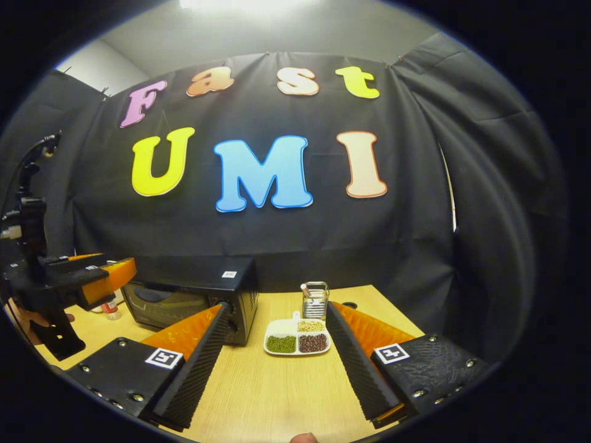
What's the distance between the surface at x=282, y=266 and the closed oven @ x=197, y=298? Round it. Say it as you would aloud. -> thirty-seven centimetres
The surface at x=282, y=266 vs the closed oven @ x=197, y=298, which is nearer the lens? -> the closed oven @ x=197, y=298
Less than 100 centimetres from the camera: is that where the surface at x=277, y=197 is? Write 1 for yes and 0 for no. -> 1
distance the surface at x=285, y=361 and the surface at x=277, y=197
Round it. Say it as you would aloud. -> fifty-four centimetres
